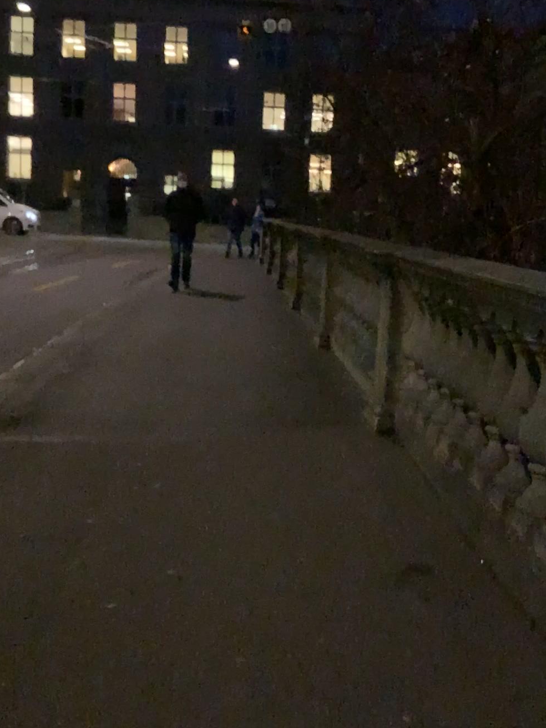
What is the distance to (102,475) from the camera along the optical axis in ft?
14.0

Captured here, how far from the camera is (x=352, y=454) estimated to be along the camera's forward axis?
4648 mm

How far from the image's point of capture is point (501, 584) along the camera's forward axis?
3.08m

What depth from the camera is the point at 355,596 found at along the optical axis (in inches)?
119

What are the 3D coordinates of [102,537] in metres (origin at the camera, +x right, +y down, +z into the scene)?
(-0.66, 0.68, 3.51)

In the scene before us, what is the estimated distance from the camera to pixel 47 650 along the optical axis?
8.66ft

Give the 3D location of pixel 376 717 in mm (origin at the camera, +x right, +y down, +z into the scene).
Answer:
(265, 900, 2326)

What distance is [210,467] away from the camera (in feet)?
14.5

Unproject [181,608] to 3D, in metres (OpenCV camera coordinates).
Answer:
(-0.30, 0.79, 2.92)

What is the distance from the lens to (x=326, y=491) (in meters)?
4.08

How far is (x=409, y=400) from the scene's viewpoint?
4823 millimetres

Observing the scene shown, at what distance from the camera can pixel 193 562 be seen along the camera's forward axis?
10.8 ft
